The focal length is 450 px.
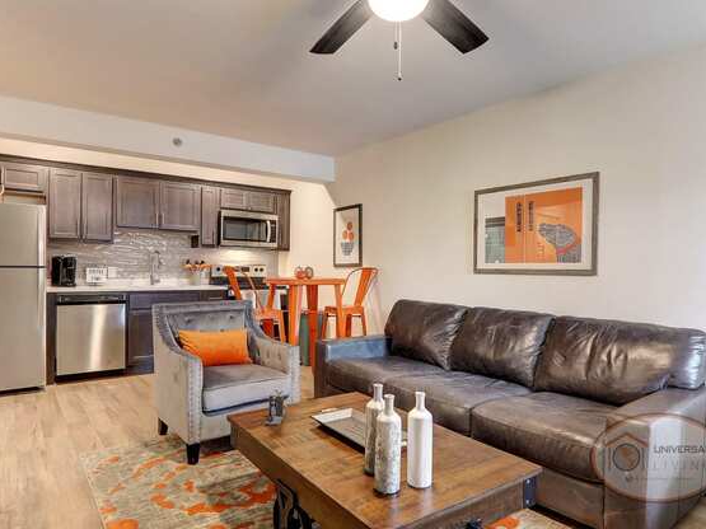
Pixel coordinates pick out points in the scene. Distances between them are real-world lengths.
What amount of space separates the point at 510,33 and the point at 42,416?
13.5 ft

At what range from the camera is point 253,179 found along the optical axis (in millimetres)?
6224

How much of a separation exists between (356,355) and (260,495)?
141 cm

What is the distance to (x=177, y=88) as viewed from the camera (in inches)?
125

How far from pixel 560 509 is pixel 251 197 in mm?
5086

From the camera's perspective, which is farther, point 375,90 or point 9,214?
point 9,214

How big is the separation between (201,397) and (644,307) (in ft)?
8.78

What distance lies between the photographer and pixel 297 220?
20.3 ft

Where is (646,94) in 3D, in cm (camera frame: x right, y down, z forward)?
(175, -101, 267)

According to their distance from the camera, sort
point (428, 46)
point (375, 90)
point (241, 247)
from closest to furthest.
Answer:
1. point (428, 46)
2. point (375, 90)
3. point (241, 247)

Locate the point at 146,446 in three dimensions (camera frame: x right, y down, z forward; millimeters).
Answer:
(-1297, 1148, 2795)

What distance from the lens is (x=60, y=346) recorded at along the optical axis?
14.0 ft

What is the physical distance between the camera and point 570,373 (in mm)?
2531

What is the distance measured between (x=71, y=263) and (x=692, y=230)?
5.37 metres

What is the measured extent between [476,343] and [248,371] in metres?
1.54

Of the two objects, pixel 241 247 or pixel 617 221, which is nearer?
pixel 617 221

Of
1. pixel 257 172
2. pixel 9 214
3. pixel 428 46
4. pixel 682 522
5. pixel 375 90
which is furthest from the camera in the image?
pixel 257 172

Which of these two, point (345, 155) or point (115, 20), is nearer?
point (115, 20)

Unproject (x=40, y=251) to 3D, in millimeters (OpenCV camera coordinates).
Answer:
(-2822, -121, 3999)

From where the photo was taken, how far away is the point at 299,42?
2527mm

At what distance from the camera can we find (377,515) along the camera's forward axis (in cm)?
128

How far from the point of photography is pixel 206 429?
2607 mm

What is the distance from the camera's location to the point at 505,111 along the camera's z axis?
135 inches
